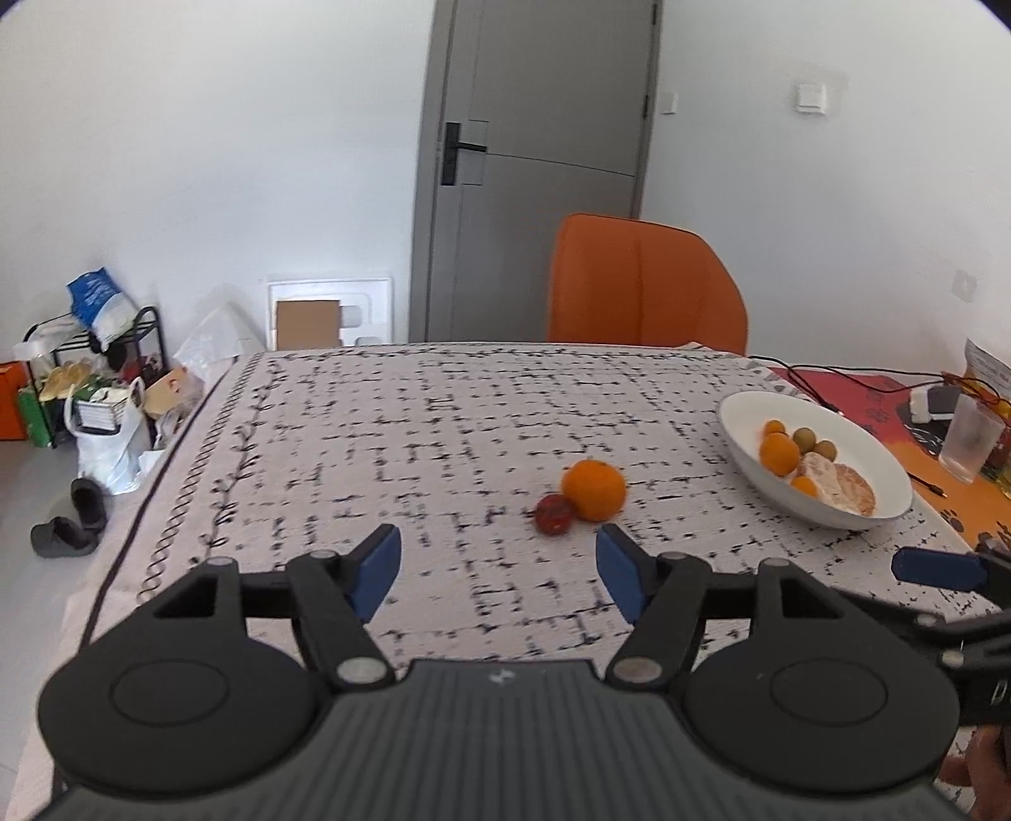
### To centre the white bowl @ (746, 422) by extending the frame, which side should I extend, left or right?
right

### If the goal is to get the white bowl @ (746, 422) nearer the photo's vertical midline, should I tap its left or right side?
right

